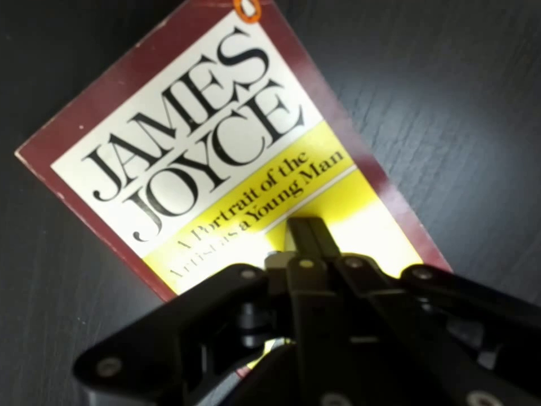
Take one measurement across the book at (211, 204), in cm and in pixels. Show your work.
Physical size ≈ 10.6 cm
Edges: (125, 262), (347, 114)
Size in pixels = √((347 - 125)² + (262 - 114)²) = 267 px
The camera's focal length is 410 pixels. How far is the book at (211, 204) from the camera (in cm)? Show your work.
Depth = focal length × physical size / size in pixels = 410 × 10.6 / 267 = 16.3 cm
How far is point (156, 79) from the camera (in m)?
0.148
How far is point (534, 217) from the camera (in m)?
0.190
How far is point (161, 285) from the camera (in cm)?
17.7
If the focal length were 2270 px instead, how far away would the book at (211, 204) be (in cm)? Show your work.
Depth = focal length × physical size / size in pixels = 2270 × 10.6 / 267 = 90.1 cm
